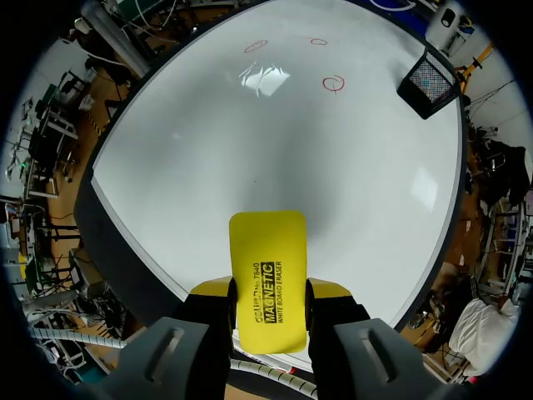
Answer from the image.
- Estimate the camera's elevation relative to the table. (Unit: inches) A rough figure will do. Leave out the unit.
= 7
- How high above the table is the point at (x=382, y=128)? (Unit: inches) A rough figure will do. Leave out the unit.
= 0
